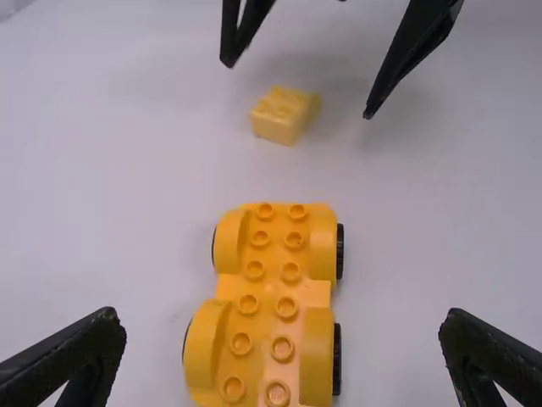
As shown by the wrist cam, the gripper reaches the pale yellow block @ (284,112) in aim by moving up.
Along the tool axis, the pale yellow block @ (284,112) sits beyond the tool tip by 152 millimetres.
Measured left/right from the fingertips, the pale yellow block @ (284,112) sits 4 millimetres to the right.
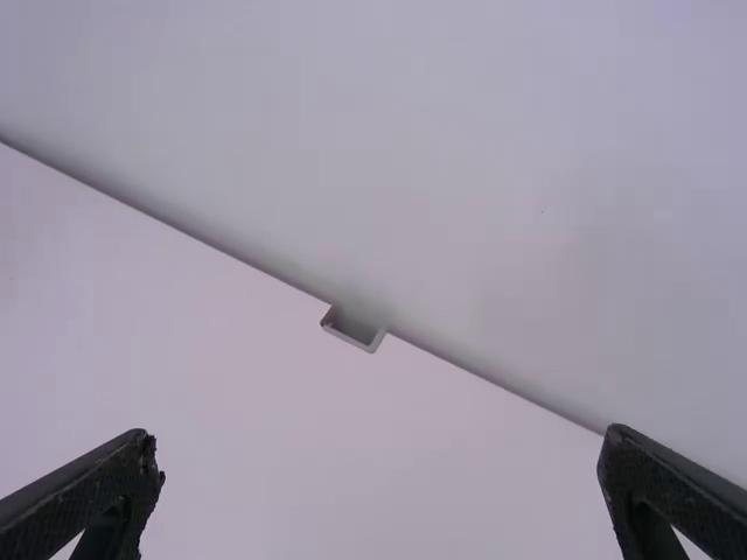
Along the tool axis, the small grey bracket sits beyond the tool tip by 379 millimetres.
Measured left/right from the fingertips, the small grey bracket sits 43 millimetres to the left.
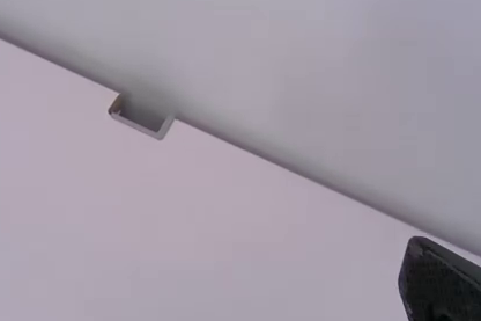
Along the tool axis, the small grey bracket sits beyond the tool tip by 379 millimetres.
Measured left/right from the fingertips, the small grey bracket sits 51 millimetres to the left.
